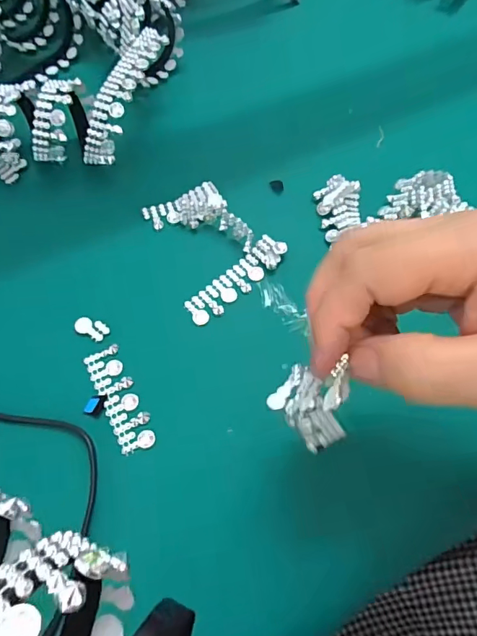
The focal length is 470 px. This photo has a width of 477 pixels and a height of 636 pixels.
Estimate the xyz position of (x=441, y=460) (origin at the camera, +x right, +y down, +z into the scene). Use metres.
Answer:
(0.120, 0.085, 0.282)

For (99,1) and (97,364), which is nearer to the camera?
(97,364)

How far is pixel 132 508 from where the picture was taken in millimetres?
253

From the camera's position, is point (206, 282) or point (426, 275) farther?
point (206, 282)

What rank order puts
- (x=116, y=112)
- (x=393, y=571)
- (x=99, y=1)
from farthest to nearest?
(x=99, y=1)
(x=116, y=112)
(x=393, y=571)

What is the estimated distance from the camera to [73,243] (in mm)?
347

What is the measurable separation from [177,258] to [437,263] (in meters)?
0.20

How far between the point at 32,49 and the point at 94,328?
0.27m

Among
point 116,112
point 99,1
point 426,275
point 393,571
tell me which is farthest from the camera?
point 99,1

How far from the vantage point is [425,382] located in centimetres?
14.8

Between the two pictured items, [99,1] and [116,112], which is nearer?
[116,112]

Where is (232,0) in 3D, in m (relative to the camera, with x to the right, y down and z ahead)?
(-0.005, -0.287, 0.426)

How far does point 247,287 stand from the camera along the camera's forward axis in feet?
1.02

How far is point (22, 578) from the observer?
4.71 inches

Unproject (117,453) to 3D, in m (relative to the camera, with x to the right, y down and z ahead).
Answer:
(-0.067, 0.075, 0.263)

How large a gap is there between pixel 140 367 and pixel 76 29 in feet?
0.96

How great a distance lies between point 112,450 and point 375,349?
0.17 meters

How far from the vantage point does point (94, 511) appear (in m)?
0.25

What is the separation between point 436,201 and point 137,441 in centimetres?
25.0

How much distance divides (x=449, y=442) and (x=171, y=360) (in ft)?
0.56

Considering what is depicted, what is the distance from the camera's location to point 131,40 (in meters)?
0.34

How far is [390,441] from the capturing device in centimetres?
28.8

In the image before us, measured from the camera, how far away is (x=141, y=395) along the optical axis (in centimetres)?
27.7
